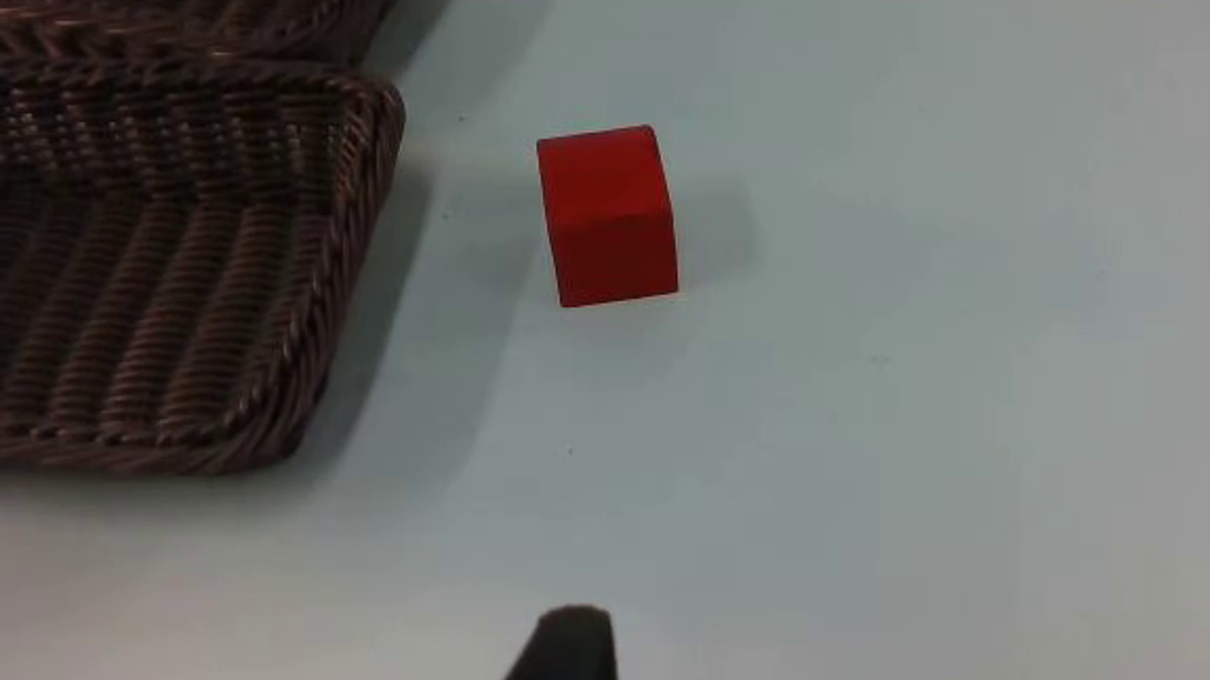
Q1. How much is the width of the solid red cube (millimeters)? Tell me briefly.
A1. Best guess: 46 mm.

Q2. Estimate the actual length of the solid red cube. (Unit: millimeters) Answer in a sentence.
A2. I'd say 65 mm.

